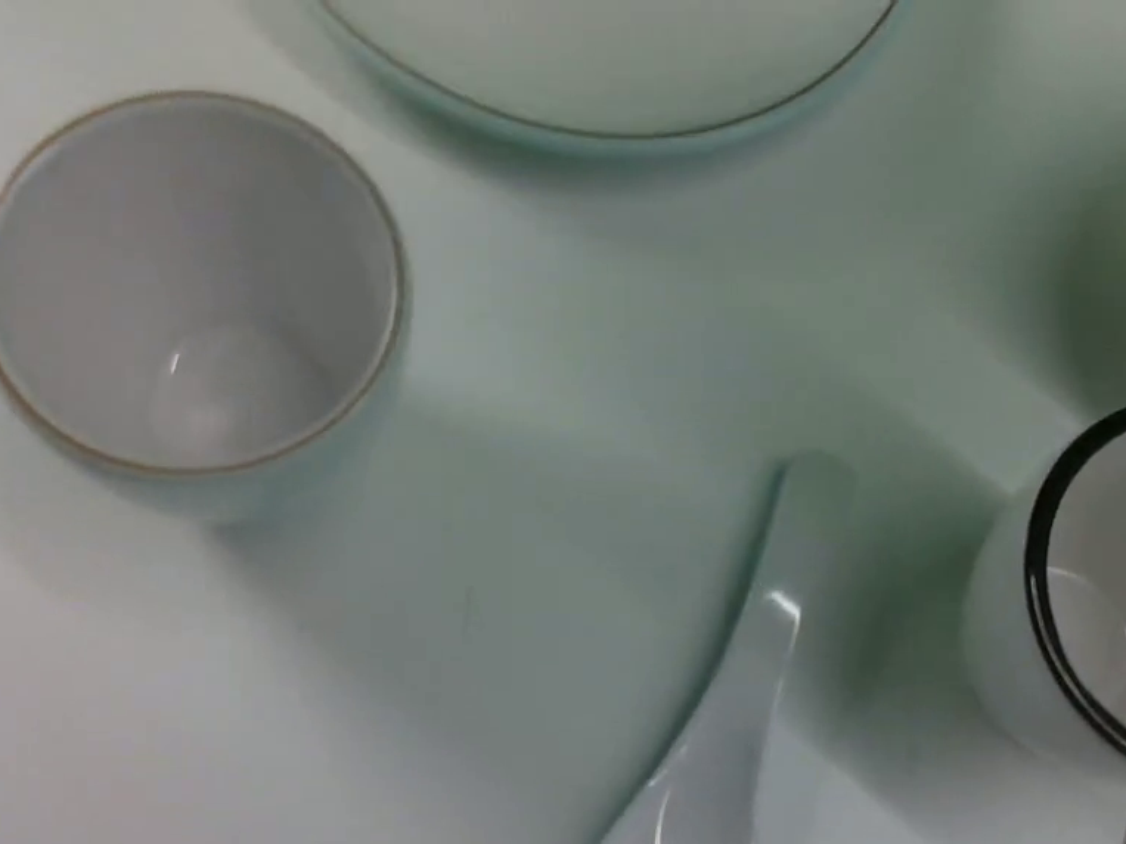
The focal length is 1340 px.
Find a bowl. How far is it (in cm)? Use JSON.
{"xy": [192, 263], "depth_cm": 29.0}
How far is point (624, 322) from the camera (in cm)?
33.9
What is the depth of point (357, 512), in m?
0.314
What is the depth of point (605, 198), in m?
0.347
